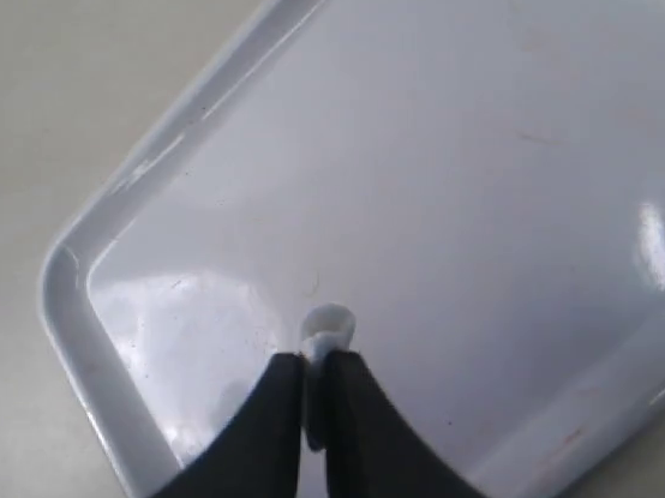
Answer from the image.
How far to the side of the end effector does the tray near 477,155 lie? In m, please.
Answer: 0.055 to the right
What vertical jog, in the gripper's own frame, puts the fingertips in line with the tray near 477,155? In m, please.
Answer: 0.028 up
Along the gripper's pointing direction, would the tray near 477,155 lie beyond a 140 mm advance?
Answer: no
